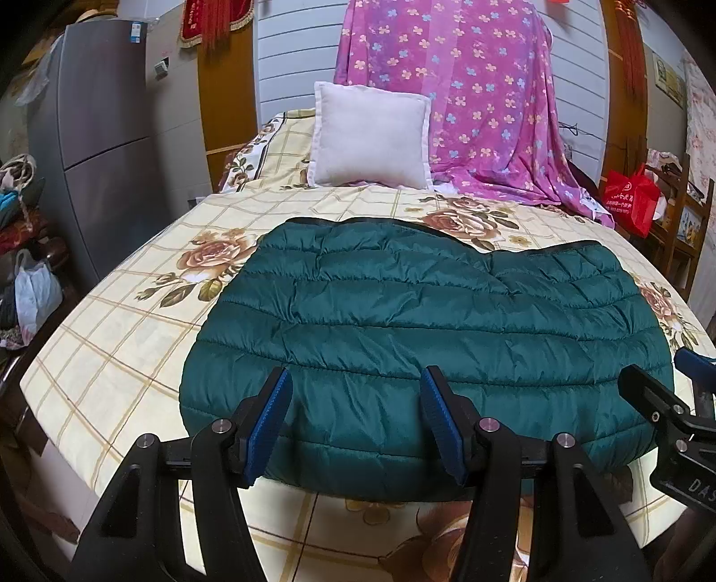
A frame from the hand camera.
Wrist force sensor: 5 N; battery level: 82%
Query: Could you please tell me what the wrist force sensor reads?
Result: The wrist force sensor reads 5 N.
Query: Depth of the dark green quilted puffer jacket at [421, 340] from the viewer? Reply in plain English.
Result: Close to 16.5 centimeters.
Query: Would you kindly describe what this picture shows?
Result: Two black grippers with blue pads reach towards a dark green quilted item on a flowered bedspread, with a white pillow and a purple flowered cloth behind it.
Query: how far away is the white cushion at [372, 134] from the camera in this shot
Reply in plain English.
Result: About 76.2 centimeters from the camera.
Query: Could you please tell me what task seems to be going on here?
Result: Folding a quilted garment
Query: At what distance from the camera does point [129, 294] appear? Reply in plain English.
Result: 37.5 centimeters from the camera.
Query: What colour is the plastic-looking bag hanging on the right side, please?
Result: The bag on the right is red.
Query: Camera distance of the purple flowered blanket at [483, 103]? Reply in plain English.
Result: It's roughly 78.7 centimeters from the lens.
